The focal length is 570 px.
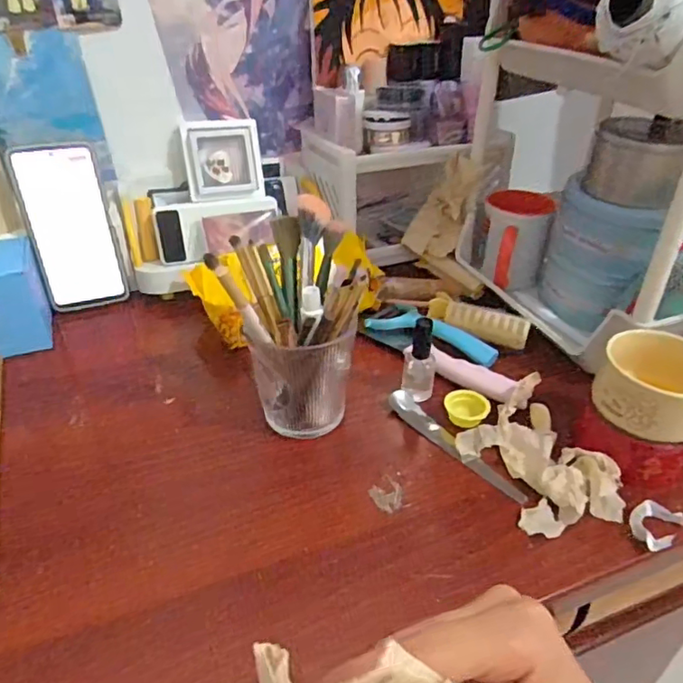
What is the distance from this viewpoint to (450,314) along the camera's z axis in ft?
1.926

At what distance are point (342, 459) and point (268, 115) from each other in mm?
463

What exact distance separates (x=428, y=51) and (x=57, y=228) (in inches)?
18.54

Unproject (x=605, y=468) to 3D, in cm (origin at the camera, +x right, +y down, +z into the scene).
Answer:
(19.8, 9.6, 41.3)

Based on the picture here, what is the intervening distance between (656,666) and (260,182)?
3.110ft

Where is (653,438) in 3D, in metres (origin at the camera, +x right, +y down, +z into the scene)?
(0.228, 0.071, 0.402)

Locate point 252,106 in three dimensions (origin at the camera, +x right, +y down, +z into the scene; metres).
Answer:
(-0.107, -0.283, 0.705)

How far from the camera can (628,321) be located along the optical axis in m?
0.480

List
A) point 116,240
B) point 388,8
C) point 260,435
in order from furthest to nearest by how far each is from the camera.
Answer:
1. point 388,8
2. point 116,240
3. point 260,435

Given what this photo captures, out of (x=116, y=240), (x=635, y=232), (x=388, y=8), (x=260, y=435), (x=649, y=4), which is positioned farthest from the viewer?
(x=388, y=8)

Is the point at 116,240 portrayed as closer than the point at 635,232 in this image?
No

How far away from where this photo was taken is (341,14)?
2.192 ft

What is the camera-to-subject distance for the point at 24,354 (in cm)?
56.9

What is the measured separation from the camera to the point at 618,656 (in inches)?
35.23

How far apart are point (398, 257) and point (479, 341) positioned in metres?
0.188

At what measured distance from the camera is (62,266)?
61.0cm

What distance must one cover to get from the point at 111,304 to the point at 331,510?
14.69 inches

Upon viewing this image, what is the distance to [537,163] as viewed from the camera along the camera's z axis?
3.065 feet

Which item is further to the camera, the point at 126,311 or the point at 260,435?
the point at 126,311

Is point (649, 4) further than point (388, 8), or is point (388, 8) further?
point (388, 8)

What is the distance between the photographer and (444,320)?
0.590 metres

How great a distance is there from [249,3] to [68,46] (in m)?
0.196

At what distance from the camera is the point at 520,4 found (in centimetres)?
52.0
